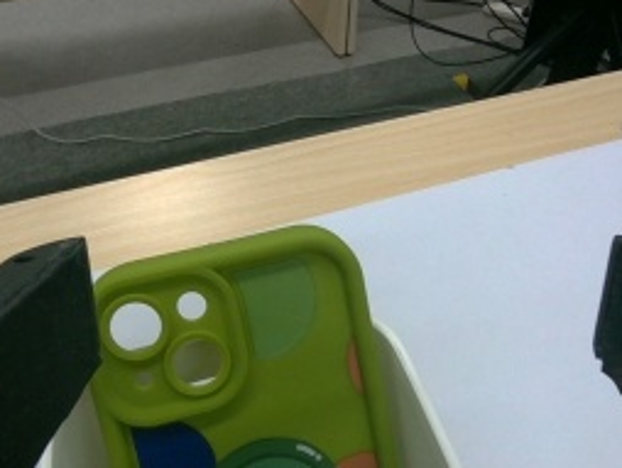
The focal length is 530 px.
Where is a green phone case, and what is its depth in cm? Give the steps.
Position in the image: (258, 376)
Edge pixels: (97, 420), (373, 364)
Apparent span = sqrt((373 - 97)^2 + (420 - 364)^2) = 282 px
Actual span ≈ 7.5 cm
Depth = focal length * actual span / apparent span = 530 * 7.5 / 282 = 14.1 cm
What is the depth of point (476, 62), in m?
1.713
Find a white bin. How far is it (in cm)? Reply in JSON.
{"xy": [415, 427], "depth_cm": 14.4}
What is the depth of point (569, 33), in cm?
133.7
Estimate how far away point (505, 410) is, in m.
0.247
